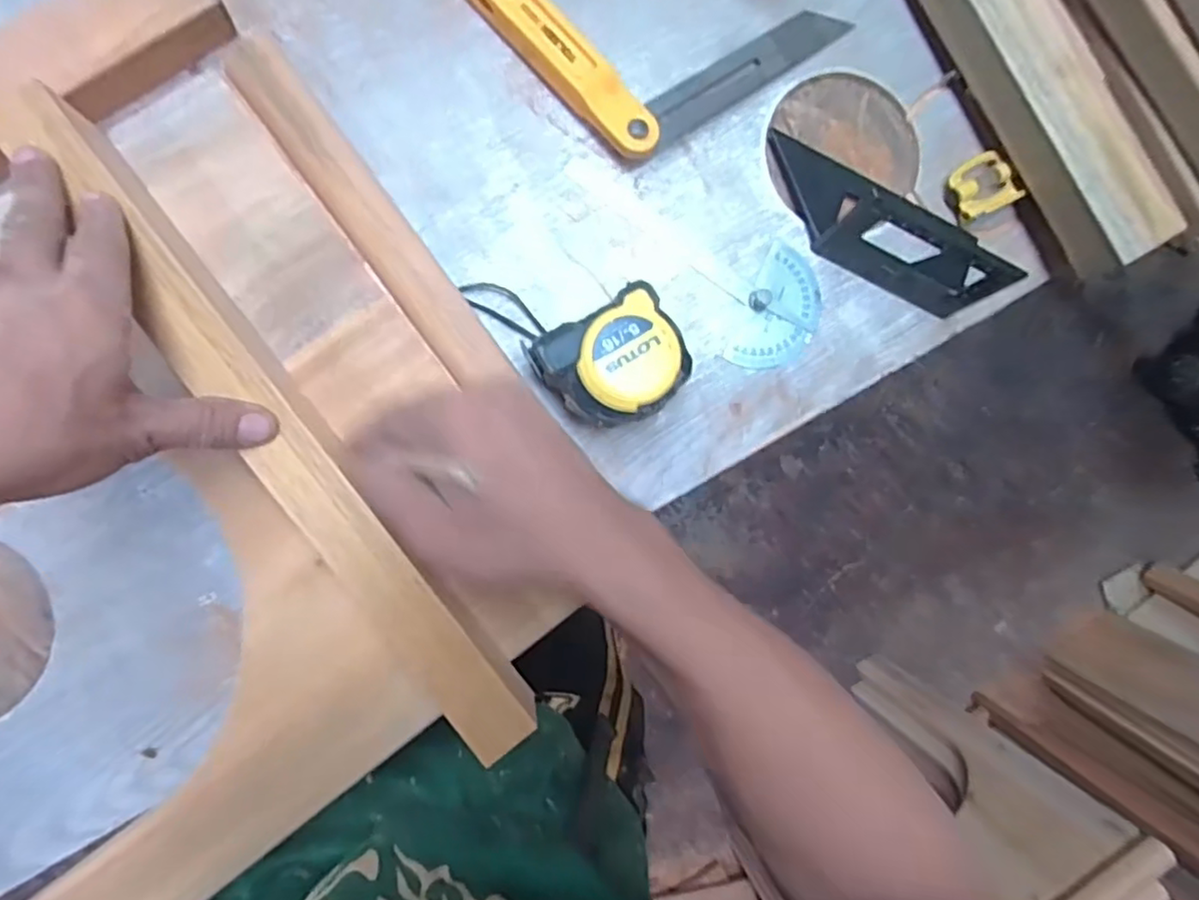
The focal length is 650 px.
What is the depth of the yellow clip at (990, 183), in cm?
45.6
